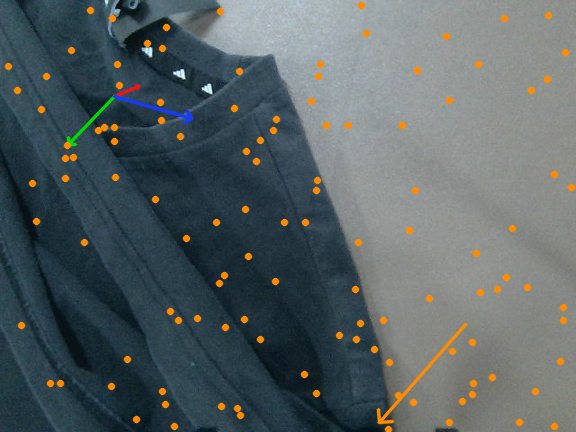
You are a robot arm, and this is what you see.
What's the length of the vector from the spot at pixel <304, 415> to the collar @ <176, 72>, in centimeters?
16.4 cm.
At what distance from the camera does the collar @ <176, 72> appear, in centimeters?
20.4 cm.
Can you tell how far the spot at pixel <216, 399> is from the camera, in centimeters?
15.7 cm.
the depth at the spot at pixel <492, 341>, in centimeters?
15.3 cm.
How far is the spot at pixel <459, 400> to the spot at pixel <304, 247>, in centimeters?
8.1 cm.
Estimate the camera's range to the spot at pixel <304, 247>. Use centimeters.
17.2 cm.
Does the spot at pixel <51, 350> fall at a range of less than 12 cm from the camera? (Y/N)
N.
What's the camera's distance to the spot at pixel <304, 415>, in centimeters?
15.7 cm.
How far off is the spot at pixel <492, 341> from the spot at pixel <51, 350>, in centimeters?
17.6 cm.
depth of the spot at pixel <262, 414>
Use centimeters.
15.5 cm.
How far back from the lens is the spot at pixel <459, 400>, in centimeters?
15.2 cm.
